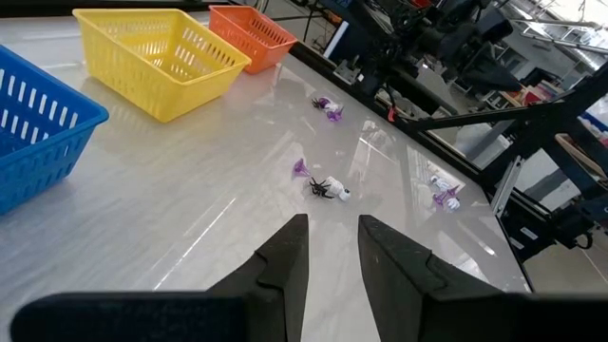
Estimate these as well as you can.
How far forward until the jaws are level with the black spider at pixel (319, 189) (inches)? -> 9.3 in.
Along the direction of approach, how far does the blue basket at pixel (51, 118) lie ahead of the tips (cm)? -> 10.3 cm.
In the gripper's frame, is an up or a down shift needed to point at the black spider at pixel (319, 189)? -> Down.
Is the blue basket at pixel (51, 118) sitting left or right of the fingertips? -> Left.
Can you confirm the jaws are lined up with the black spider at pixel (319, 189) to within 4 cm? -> No.
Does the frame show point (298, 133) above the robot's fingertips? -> Yes.
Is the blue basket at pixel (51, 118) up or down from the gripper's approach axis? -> Up.
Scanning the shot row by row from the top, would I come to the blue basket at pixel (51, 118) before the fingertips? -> Yes.
